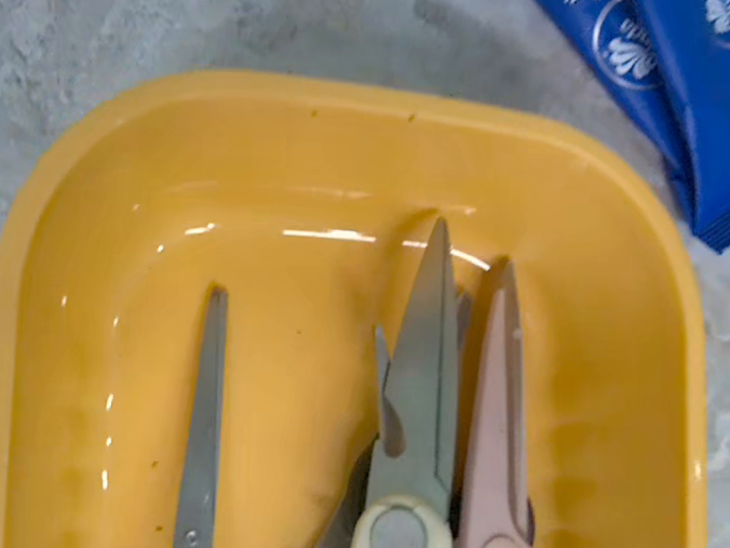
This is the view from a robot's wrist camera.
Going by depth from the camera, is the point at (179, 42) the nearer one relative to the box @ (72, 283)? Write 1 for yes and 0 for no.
0
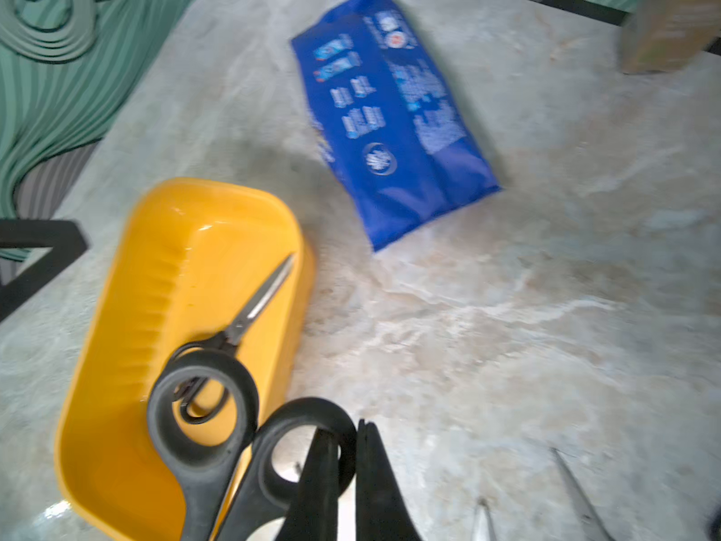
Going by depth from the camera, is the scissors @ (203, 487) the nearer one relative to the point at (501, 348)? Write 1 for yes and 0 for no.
1
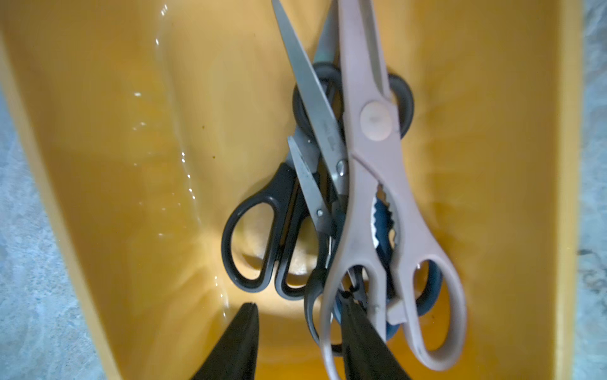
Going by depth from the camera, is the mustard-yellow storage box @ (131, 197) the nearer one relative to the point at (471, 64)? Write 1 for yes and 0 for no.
0
